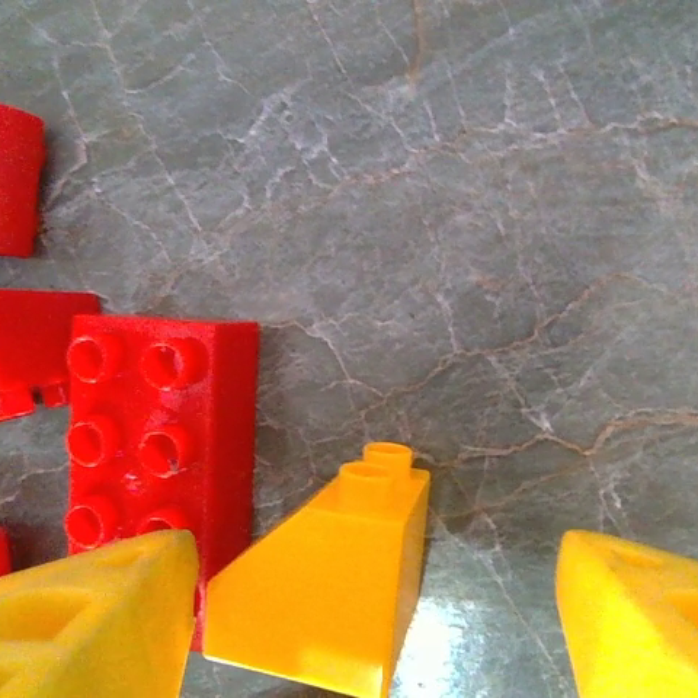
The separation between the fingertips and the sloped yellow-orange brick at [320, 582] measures 11 millimetres.
